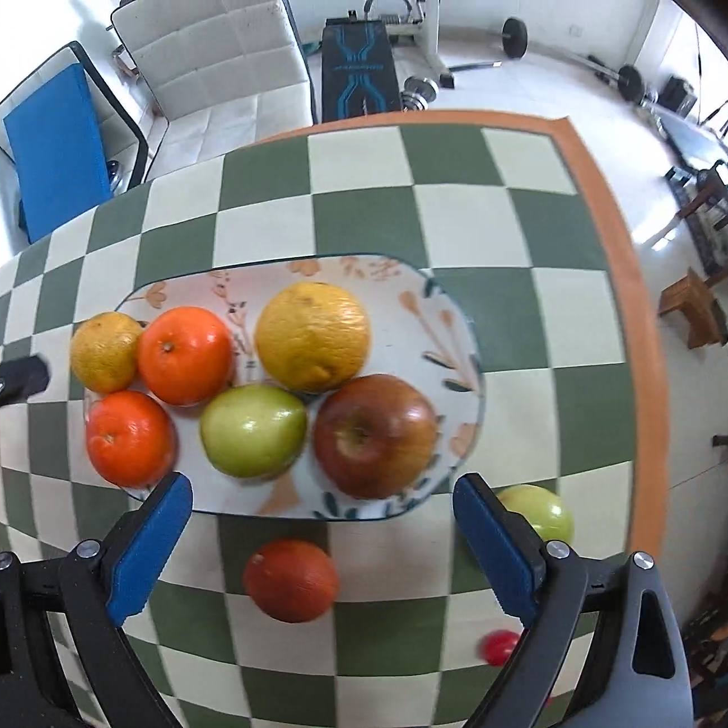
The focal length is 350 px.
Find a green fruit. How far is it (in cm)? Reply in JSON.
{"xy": [253, 425], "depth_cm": 17.1}
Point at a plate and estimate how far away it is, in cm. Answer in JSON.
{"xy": [424, 342], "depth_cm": 20.0}
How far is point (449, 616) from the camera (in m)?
0.184
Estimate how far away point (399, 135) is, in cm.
23.4
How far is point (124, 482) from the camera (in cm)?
18.5
